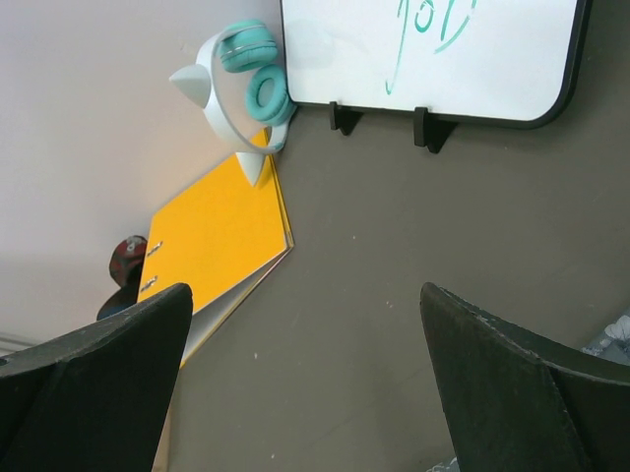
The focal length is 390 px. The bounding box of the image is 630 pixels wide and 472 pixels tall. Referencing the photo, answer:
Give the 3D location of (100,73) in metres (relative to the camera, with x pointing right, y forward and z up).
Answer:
(-0.318, 0.567, 0.247)

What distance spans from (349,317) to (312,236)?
12.3 cm

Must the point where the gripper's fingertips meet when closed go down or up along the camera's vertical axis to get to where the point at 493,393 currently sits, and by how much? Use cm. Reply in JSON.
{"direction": "down", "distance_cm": 1.7}

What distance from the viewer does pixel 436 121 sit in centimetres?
31.3

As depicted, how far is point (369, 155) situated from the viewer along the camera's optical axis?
39.9 centimetres

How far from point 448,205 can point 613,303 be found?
0.129 m

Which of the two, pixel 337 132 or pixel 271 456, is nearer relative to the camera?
pixel 271 456

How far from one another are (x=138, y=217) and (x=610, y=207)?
2.419ft

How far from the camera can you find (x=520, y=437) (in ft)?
0.263

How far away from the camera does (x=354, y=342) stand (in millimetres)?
312

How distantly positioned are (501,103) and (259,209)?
343mm

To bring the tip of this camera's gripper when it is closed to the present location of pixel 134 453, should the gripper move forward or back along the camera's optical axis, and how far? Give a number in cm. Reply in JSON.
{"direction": "back", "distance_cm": 4.8}

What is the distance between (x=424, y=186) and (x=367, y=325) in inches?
4.90

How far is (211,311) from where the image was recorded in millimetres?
493

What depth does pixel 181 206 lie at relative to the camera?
689mm

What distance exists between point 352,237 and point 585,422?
30.8 cm

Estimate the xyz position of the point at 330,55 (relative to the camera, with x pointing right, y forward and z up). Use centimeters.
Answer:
(1.7, 43.2, 20.7)

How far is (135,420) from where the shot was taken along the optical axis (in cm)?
10.1

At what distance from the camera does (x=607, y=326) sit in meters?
0.184

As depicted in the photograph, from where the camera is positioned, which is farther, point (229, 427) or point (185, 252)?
point (185, 252)

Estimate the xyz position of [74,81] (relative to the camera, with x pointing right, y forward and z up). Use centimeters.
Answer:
(-35.7, 56.6, 23.5)

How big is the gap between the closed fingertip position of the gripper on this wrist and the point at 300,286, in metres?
0.256

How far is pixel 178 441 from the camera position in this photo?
0.469 m

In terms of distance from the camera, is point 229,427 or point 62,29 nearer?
point 229,427

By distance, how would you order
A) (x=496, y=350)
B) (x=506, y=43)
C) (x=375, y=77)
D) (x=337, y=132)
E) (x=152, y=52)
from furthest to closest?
(x=152, y=52) > (x=337, y=132) > (x=375, y=77) > (x=506, y=43) > (x=496, y=350)

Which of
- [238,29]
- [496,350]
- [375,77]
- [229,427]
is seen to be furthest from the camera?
[238,29]

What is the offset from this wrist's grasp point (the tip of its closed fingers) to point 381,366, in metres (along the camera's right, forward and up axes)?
(0.052, 0.133, -0.073)
